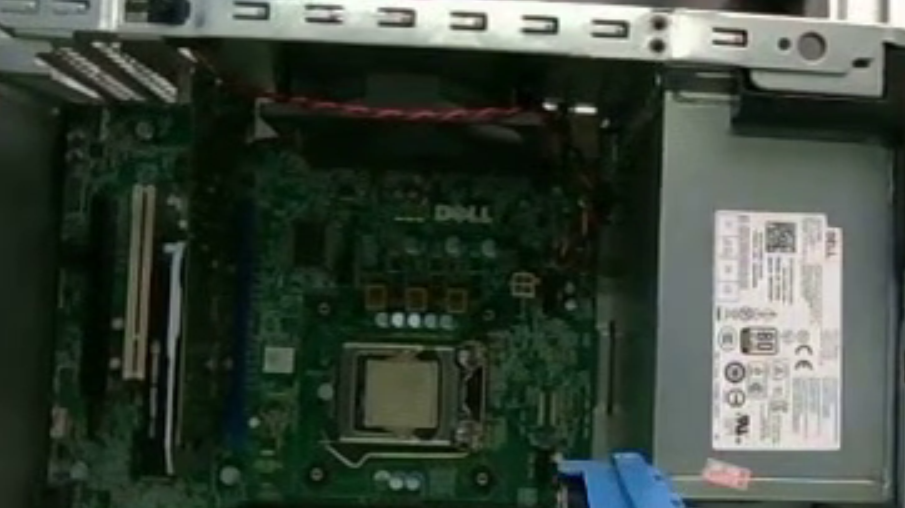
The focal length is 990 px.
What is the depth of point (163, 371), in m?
0.374
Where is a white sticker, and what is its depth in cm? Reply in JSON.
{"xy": [778, 259], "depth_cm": 32.3}
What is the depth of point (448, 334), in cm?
45.1
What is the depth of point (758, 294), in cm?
32.2
